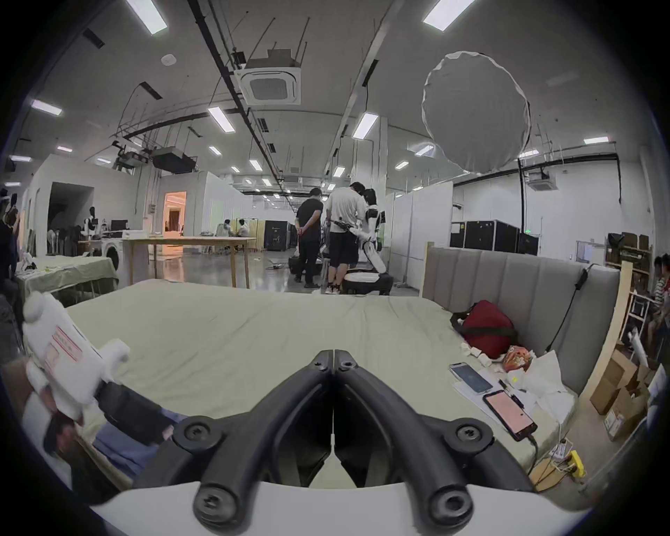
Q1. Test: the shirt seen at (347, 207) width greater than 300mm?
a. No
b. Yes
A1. b.

